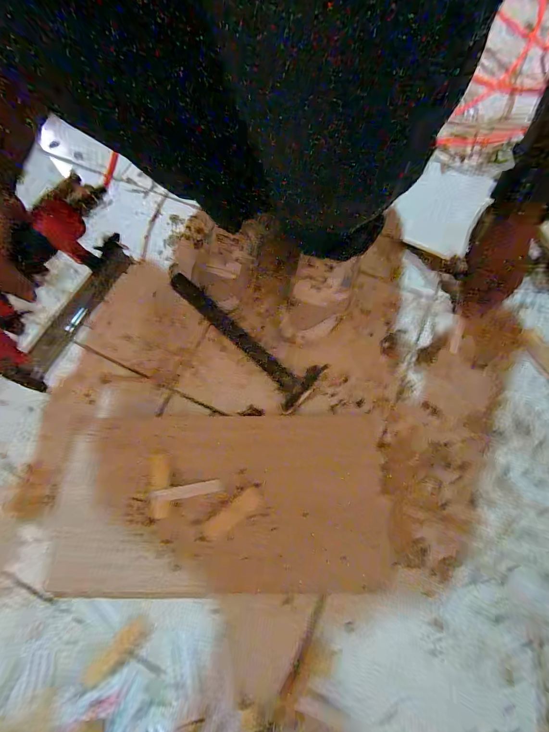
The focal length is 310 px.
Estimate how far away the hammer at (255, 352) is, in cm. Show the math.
Edge pixels: (169, 284), (318, 380)
True size parallel to the image plane ≈ 26.0 cm
Size in the image = √((318 - 169)² + (380 - 284)²) = 177 px
Depth = focal length · true size / size in the image = 310 · 26.0 / 177 = 45.5 cm
